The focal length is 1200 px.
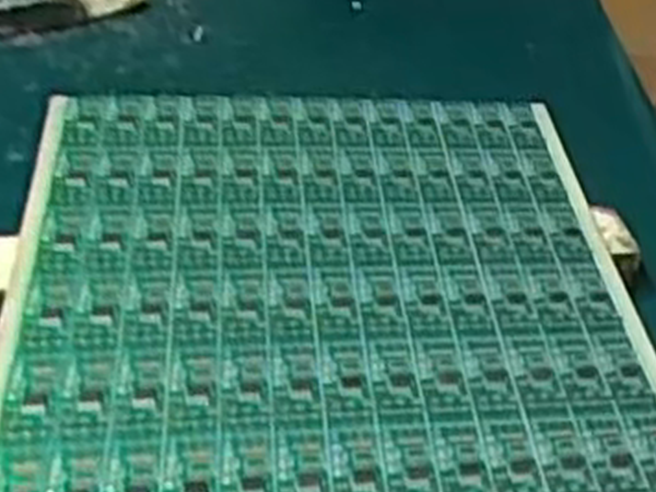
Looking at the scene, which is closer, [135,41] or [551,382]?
[551,382]

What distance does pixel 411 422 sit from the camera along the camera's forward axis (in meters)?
0.292

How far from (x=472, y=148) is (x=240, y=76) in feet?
0.486

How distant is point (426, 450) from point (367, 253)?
0.082 metres

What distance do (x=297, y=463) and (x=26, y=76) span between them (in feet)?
0.916

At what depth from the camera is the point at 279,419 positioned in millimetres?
293

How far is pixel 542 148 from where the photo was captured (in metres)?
0.400

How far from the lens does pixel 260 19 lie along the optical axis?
0.575 meters

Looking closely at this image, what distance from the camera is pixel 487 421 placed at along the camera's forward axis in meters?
0.293

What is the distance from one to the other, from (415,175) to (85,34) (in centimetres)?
21.4

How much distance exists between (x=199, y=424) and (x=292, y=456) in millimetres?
25

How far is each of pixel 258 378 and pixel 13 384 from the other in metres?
0.056

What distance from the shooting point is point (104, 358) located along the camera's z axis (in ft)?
1.015

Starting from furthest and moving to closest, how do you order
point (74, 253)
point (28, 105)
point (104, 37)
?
point (104, 37)
point (28, 105)
point (74, 253)

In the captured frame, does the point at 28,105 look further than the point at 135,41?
No

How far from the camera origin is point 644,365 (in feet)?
1.011

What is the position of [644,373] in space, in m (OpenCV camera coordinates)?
(0.082, 0.033, 0.306)

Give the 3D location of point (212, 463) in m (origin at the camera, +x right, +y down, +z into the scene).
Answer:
(-0.025, 0.048, 0.279)

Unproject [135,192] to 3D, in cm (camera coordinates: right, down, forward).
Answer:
(-5.6, -1.6, 37.2)

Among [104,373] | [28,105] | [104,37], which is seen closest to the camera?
[104,373]

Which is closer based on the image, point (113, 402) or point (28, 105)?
point (113, 402)

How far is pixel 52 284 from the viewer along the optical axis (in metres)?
0.334

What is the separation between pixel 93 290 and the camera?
33.2cm
